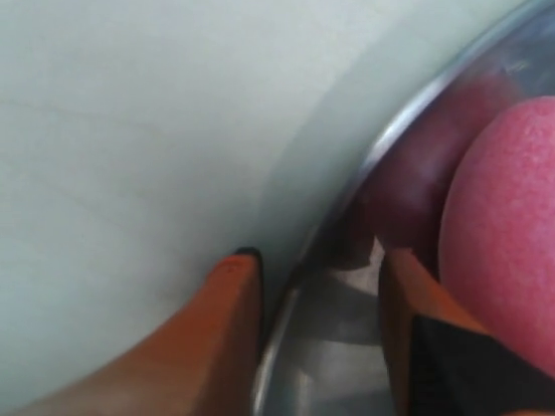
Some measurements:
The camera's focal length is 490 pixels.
### Please estimate the fingertips' distance from the pink ball.
Options: 3.4 inches | 2.0 inches
2.0 inches

